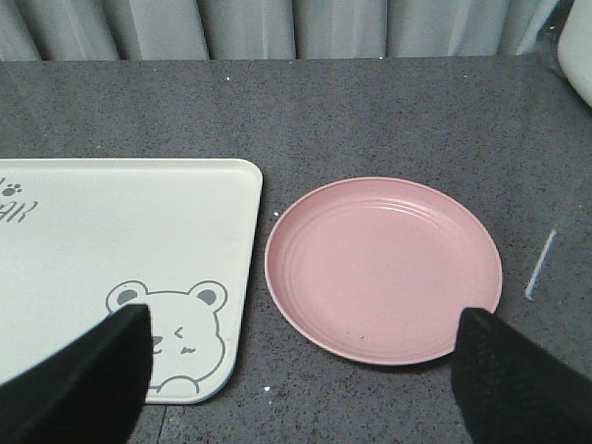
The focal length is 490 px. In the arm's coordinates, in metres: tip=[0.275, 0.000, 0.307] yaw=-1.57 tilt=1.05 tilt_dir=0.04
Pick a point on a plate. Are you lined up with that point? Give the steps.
Plate: at (376, 262)
Where the gripper would land if it went straight down: below the image
Error right in the image ≈ 0.054 m
Error up in the image ≈ 0.198 m
Image right, in the arm's axes = (cos(yaw), sin(yaw)) = (cos(-1.57), sin(-1.57)) = (0.001, -1.000)
Image up, in the arm's axes = (-sin(yaw), cos(yaw)) = (1.000, 0.001)
Move = error right * image right + error up * image up = 0.054 * (0.001, -1.000) + 0.198 * (1.000, 0.001) = (0.198, -0.054) m
New position = tip + move = (0.275, 0.000) + (0.198, -0.054) = (0.473, -0.054) m
Distance to move = sqrt(0.198^2 + (-0.054)^2) = 0.205 m
Lined up (within 0.02 m)? 0.205 >= 0.02, so no
